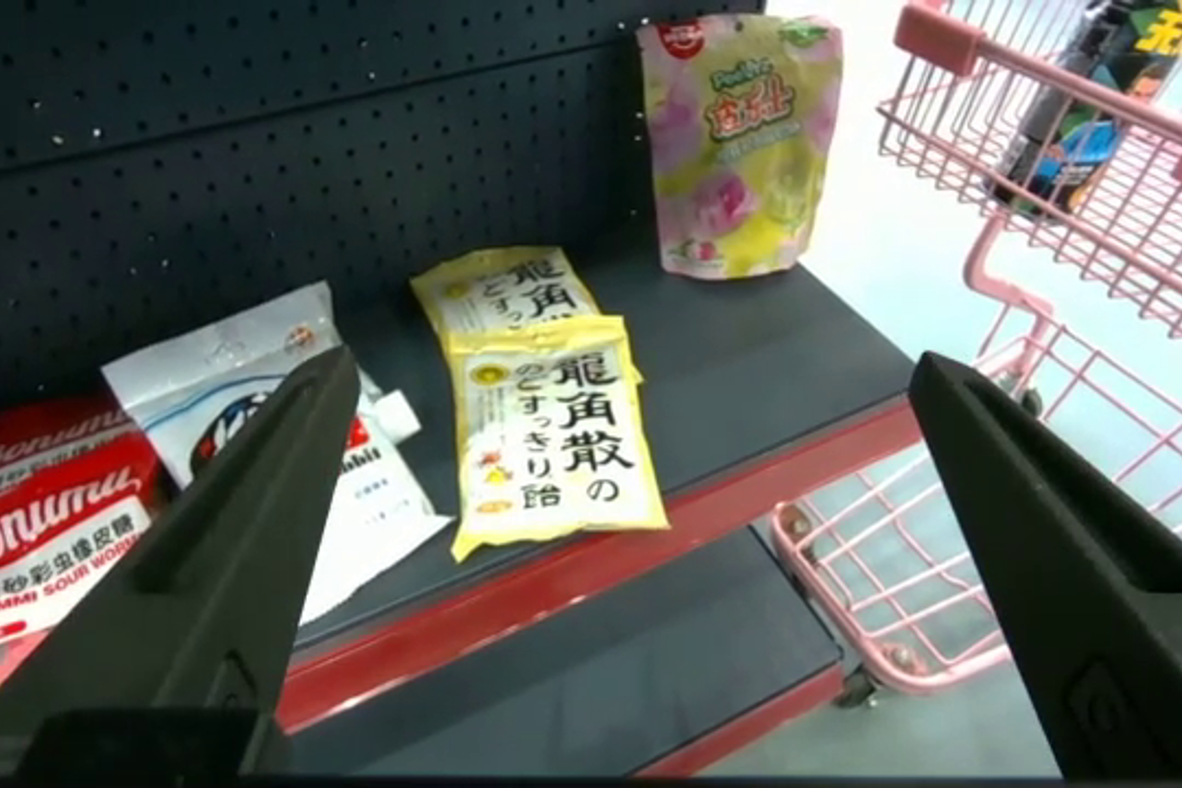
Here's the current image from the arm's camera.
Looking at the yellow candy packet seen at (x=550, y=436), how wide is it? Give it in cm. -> ~12.1 centimetres
